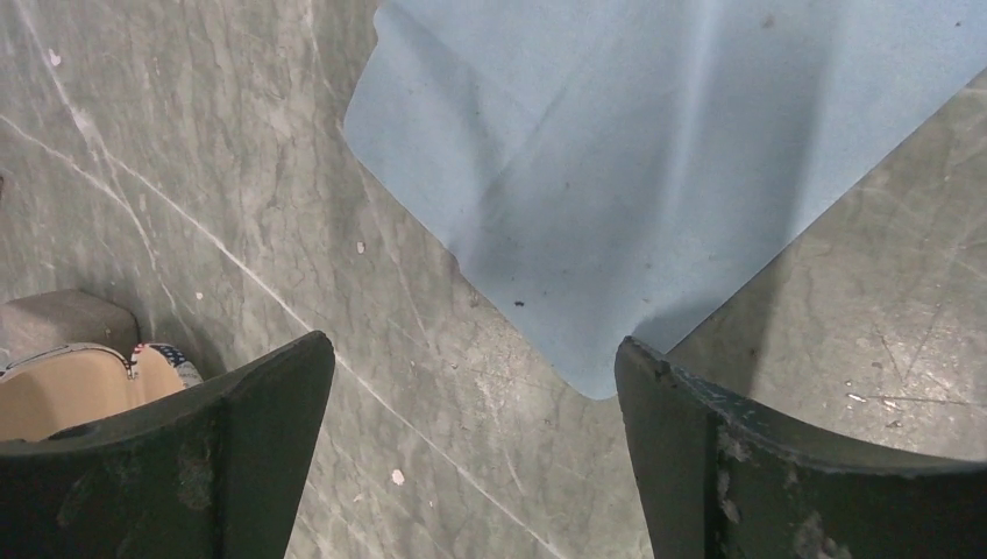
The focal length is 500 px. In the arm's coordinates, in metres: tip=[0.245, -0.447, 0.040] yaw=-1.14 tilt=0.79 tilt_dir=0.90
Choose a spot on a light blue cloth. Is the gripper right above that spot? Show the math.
Light blue cloth: at (615, 142)
Where the gripper would land: (503, 322)
Gap right in the image ≈ 0.035 m
Gap up in the image ≈ 0.058 m
Image right, in the arm's axes = (cos(yaw), sin(yaw)) = (cos(-1.14), sin(-1.14)) = (0.418, -0.909)
Image up, in the arm's axes = (-sin(yaw), cos(yaw)) = (0.909, 0.418)
Move = gap right × image right + gap up × image up = 0.035 × (0.418, -0.909) + 0.058 × (0.909, 0.418) = (0.067, -0.008) m
New position = tip + move = (0.245, -0.447) + (0.067, -0.008) = (0.312, -0.455) m
Distance to move = √(0.067² + (-0.008)²) = 0.067 m
Lined up (within 0.02 m)? 0.067 ≥ 0.02, so no
